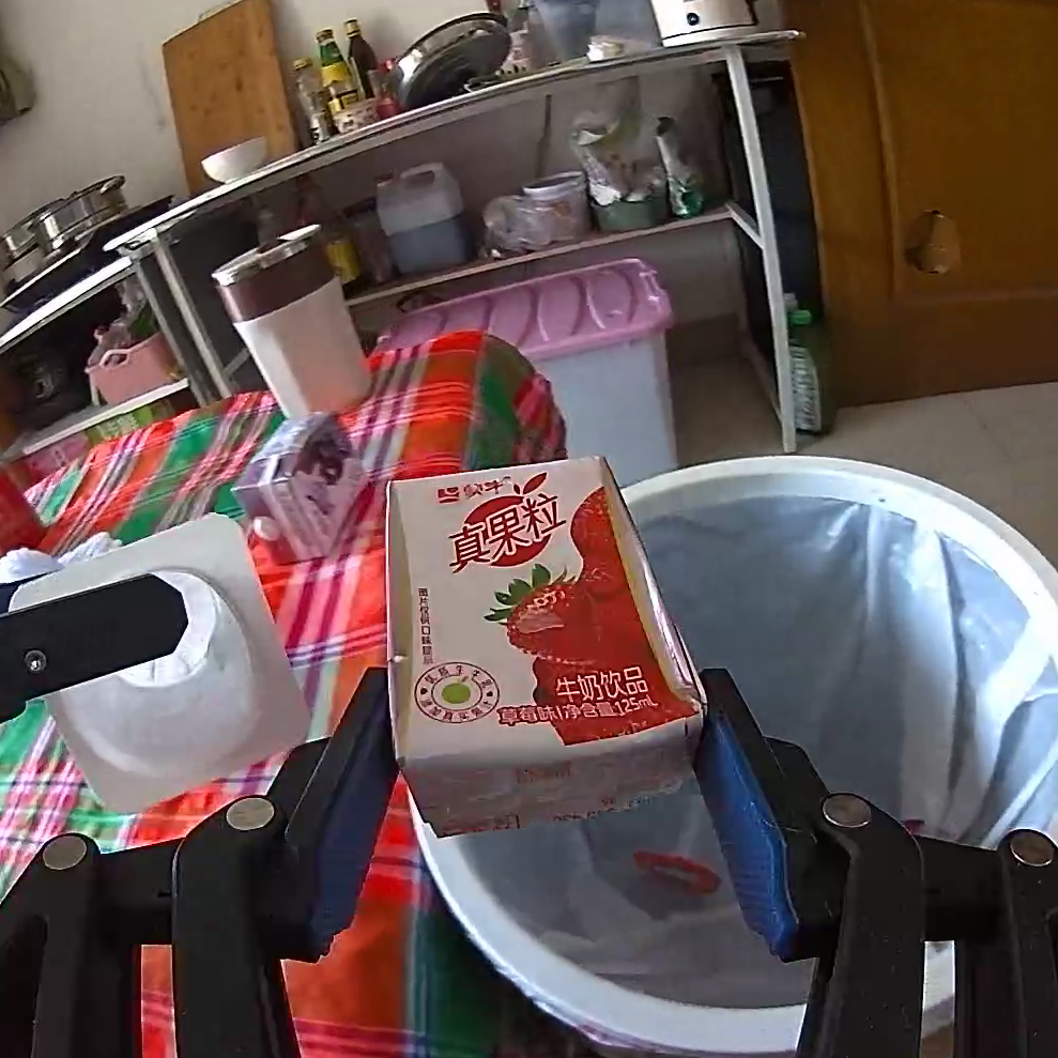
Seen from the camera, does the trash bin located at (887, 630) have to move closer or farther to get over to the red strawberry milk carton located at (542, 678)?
Closer.
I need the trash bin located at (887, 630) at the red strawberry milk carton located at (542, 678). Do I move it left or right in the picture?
Left.
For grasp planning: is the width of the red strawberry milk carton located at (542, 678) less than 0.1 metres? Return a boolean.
True
